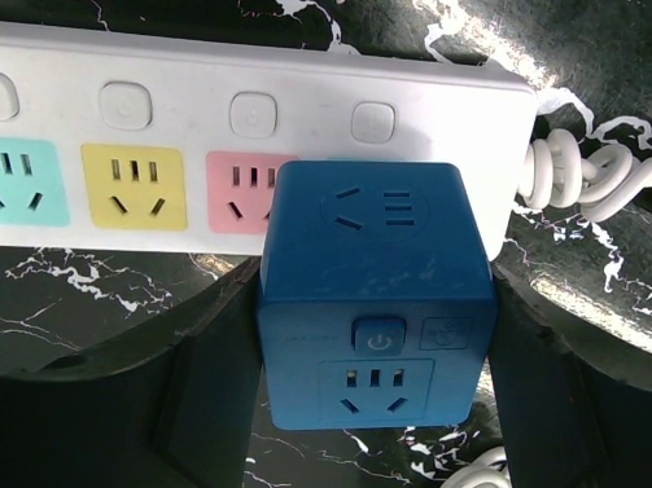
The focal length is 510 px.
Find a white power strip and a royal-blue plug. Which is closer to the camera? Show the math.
White power strip: at (114, 140), depth: about 17.2 cm
Royal-blue plug: at (376, 315), depth: about 12.0 cm
Compare the depths: 12.0 < 17.2
Closer to the camera: royal-blue plug
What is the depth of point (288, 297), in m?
0.116
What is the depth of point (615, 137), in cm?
22.9
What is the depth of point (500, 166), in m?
0.196
